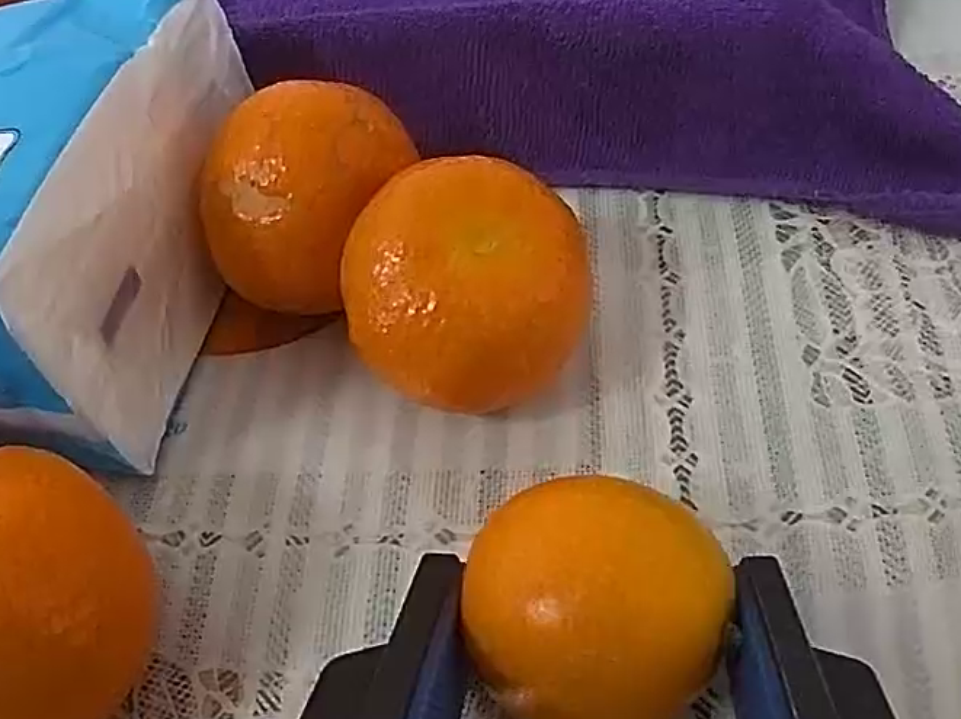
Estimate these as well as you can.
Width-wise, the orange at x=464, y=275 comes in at 4.0 cm.
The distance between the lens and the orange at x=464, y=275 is 13.3 cm.
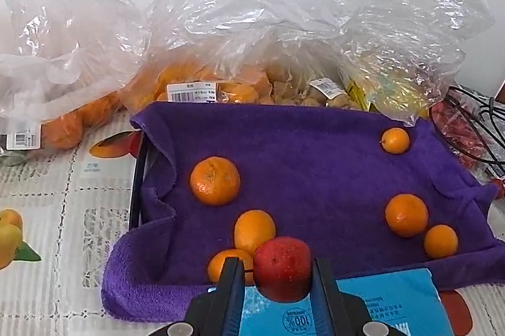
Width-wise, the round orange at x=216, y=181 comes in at 4.3 cm.
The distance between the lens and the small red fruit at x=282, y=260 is 11.3 cm.
